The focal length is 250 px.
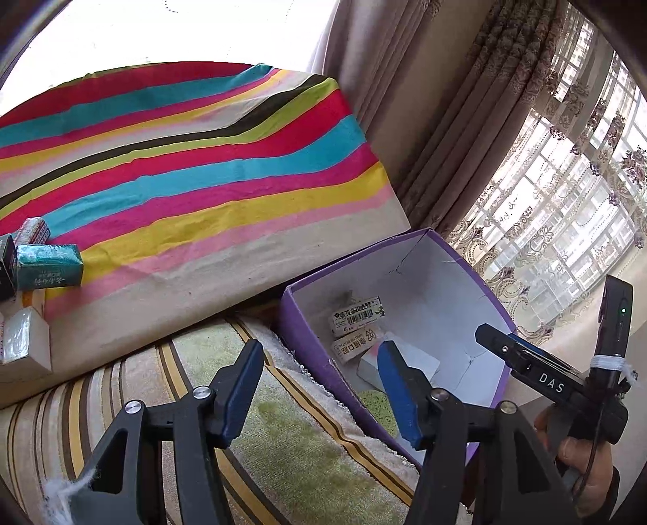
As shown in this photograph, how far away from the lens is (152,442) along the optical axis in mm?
55

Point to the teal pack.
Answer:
(49, 267)

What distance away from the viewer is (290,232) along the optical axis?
10.71 inches

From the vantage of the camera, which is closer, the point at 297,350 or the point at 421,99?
the point at 297,350

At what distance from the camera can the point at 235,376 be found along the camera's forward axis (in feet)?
0.281

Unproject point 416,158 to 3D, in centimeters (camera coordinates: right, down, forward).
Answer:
(40.6, -50.8, 90.1)

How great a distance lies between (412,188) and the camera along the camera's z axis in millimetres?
935

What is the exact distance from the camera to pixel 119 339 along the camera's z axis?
0.455 feet

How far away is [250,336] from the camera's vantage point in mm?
191

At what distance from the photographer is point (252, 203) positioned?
28.2 centimetres

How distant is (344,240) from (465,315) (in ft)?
0.880

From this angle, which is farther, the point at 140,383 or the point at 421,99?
the point at 421,99

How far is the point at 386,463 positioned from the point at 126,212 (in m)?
0.326

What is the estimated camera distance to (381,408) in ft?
0.889

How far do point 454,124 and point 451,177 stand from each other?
21.1cm

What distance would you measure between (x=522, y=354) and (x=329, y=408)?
0.451 feet

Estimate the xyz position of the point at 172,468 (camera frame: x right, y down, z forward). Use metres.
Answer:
(-0.070, 0.089, 0.077)

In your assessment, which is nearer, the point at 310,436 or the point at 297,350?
the point at 310,436
